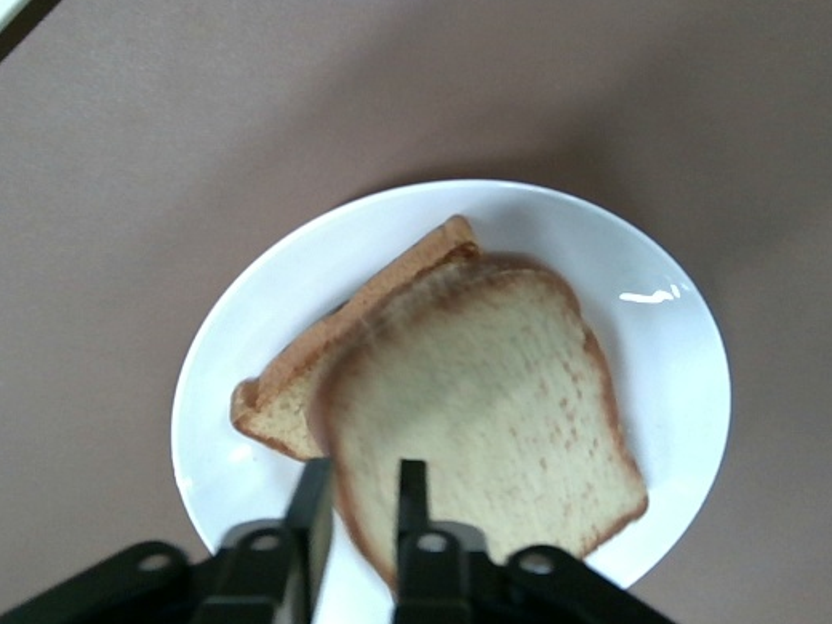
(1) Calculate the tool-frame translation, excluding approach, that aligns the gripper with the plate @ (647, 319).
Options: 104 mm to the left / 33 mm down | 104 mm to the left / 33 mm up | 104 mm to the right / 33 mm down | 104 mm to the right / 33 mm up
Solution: 104 mm to the right / 33 mm up
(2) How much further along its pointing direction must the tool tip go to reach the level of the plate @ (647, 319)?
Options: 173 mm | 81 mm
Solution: 81 mm
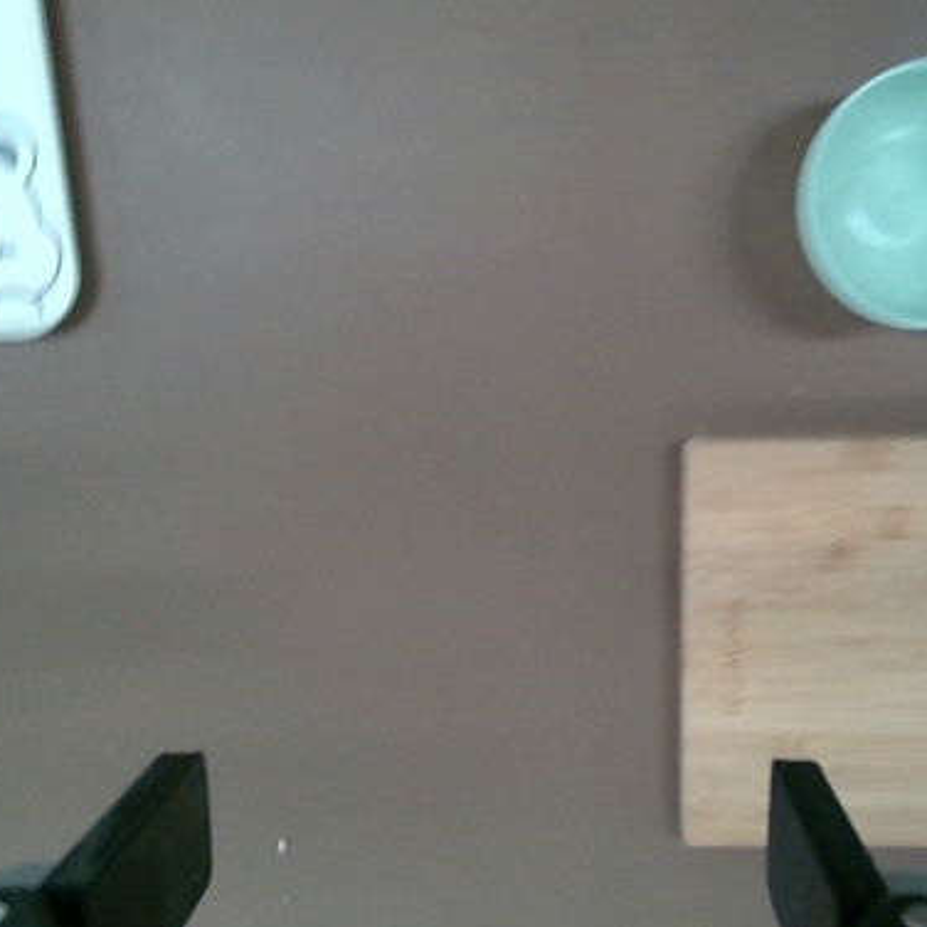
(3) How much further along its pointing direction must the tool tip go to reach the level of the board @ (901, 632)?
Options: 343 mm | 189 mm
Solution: 343 mm
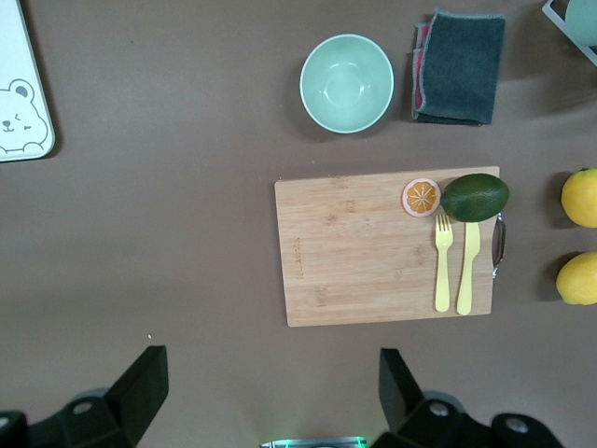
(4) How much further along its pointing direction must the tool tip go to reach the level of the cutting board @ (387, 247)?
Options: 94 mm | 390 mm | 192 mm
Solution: 390 mm
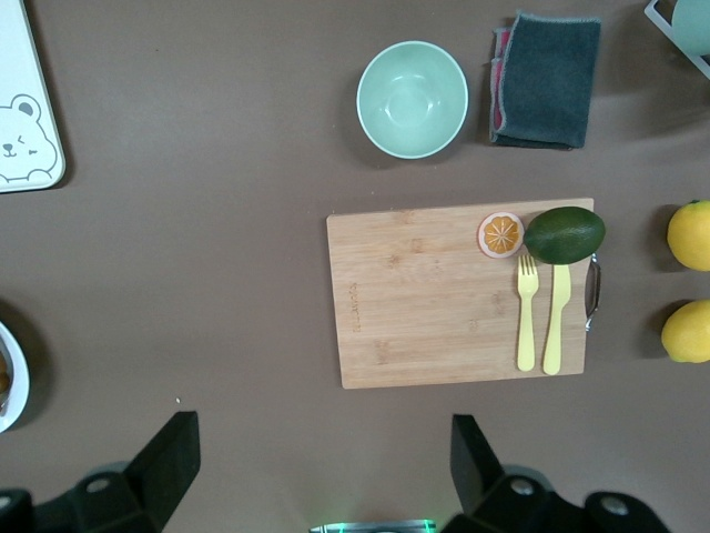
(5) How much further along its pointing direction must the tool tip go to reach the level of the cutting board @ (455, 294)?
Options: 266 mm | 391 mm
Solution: 391 mm
